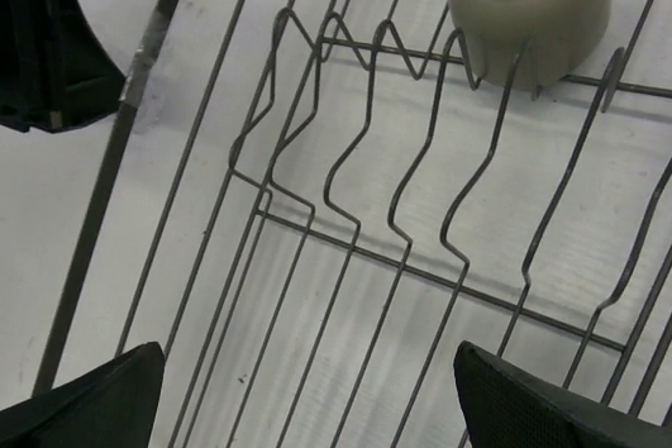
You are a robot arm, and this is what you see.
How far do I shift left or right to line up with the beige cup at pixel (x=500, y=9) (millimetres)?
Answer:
right by 77mm
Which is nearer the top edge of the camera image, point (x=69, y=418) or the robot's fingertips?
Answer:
the robot's fingertips
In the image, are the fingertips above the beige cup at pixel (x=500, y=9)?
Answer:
no
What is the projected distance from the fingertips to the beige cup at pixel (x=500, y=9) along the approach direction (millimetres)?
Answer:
128mm
